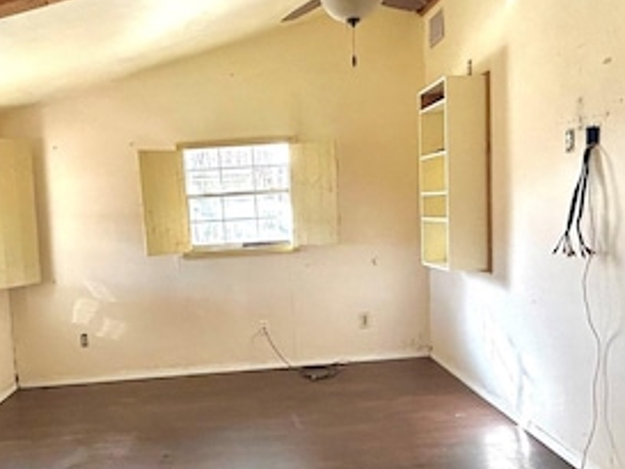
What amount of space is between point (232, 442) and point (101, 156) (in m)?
2.80

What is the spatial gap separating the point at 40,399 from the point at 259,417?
197 centimetres

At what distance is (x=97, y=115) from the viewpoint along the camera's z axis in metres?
4.84

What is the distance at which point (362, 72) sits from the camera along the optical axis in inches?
206

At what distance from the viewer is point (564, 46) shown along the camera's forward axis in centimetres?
307

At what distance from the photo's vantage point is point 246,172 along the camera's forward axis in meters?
5.13

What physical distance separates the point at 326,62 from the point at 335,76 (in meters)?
0.15

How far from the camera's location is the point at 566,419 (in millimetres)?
3153

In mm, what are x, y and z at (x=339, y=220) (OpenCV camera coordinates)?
(221, -103, 5246)

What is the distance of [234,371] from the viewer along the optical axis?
5030mm

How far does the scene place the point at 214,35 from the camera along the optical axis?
4609 millimetres

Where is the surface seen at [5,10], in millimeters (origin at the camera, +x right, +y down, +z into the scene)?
(-1416, -1015, 2518)

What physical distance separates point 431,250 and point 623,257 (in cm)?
216

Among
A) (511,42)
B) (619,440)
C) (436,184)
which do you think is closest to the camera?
(619,440)

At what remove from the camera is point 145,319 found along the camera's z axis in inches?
195

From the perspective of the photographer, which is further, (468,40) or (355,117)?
(355,117)

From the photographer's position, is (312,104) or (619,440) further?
(312,104)

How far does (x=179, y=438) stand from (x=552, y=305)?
242cm

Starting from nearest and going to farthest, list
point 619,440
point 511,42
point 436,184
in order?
point 619,440, point 511,42, point 436,184

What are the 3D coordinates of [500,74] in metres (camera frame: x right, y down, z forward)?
(1.19, -1.02, 3.81)

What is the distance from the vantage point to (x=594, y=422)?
9.51 feet

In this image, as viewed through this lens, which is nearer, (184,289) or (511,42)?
(511,42)

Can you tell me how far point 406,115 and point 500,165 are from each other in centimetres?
163
